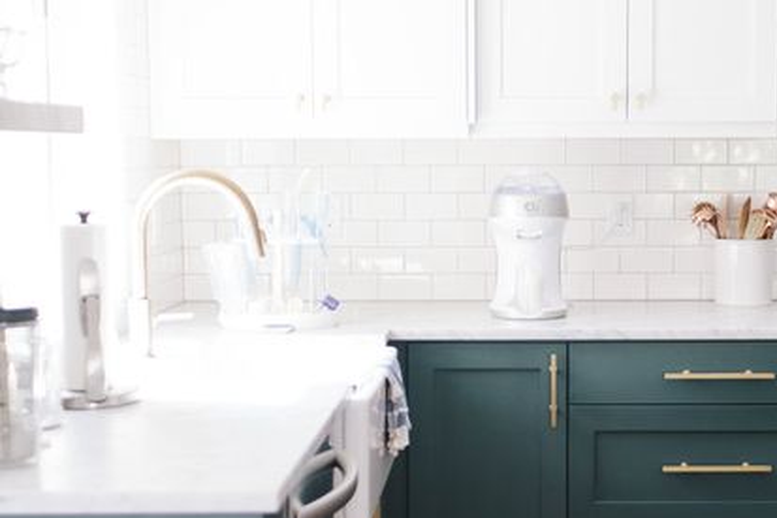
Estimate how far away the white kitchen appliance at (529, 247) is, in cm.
386.5
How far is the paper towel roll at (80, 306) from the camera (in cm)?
264.5
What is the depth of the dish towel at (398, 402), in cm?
312.9
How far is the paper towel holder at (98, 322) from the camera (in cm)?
263.3
